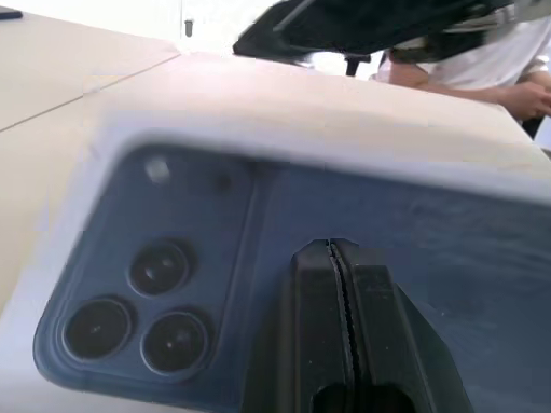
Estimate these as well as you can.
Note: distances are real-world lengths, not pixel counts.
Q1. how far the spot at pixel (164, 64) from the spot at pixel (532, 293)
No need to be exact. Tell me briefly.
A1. ~0.44 m

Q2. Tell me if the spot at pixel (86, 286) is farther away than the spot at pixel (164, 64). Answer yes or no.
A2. No.

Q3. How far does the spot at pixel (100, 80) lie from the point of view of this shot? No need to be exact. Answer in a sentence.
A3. It's 0.38 m away.

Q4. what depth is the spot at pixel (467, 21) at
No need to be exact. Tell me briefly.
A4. About 0.14 m from the camera.

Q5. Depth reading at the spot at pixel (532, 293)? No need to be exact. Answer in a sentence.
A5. Its depth is about 0.10 m.

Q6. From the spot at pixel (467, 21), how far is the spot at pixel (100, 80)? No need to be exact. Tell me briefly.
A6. Around 0.33 m.

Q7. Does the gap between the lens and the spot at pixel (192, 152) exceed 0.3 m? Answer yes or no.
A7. No.

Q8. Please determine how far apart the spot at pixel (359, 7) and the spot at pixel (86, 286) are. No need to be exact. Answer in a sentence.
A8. They're about 0.11 m apart.

